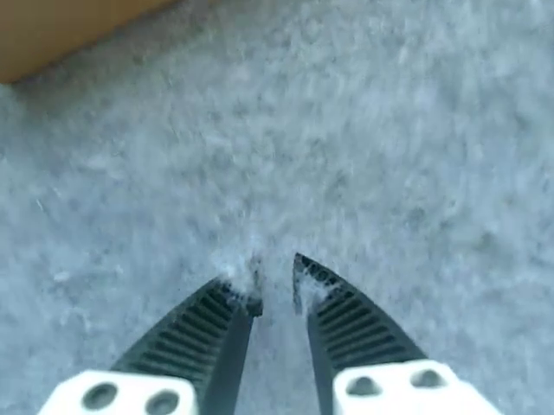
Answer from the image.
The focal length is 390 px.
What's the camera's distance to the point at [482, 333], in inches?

The point at [482, 333] sits about 4.9 in away.

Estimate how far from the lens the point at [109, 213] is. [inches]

Roughly 5.9 in from the viewpoint.

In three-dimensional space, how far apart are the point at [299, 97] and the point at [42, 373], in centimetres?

My estimate is 13.9 cm.

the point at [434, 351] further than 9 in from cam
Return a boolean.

false

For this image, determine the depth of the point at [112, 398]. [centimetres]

It's 7.2 cm away.

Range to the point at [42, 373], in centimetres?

Roughly 14.4 cm.

